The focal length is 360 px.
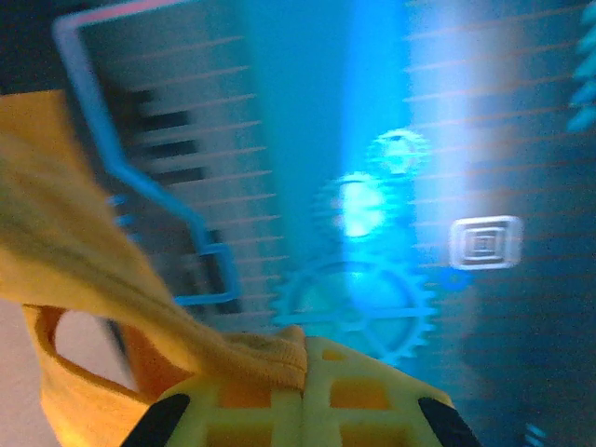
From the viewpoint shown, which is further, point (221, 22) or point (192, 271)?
point (192, 271)

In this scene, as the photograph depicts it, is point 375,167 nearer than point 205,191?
Yes

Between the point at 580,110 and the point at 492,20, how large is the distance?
164 mm

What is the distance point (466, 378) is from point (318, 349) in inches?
28.28

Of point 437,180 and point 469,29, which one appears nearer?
point 469,29

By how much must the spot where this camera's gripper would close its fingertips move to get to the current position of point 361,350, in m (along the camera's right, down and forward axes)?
(0.118, 0.205, 0.585)

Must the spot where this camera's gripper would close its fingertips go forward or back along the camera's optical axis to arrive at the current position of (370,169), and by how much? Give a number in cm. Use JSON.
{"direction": "forward", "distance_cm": 43.3}

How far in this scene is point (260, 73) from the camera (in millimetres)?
487

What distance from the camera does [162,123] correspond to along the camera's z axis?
532mm

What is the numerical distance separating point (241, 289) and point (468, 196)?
402mm

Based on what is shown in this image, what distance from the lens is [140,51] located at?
0.493 meters

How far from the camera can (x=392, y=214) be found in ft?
1.811

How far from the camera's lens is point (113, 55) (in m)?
0.499

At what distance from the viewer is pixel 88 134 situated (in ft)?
1.811

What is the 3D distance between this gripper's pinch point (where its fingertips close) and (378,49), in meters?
0.455

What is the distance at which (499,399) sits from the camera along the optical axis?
68.3 centimetres

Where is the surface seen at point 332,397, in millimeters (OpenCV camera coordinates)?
(7, 34, 70)

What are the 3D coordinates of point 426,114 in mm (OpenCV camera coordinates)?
(171, -146, 483)

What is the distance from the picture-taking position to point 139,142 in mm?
549

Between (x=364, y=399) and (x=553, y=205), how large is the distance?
1.856 feet

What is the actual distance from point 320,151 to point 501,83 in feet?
0.809

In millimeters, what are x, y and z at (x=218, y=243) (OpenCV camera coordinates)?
(-134, 35, 612)

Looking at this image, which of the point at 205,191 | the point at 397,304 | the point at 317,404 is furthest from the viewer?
the point at 397,304

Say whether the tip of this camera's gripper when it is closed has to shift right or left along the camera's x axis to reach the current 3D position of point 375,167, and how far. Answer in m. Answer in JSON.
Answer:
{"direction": "right", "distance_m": 0.111}

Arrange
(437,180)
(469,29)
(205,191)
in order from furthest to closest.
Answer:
(205,191) > (437,180) > (469,29)

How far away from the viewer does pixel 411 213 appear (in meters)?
0.547

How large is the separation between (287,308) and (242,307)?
0.083 m
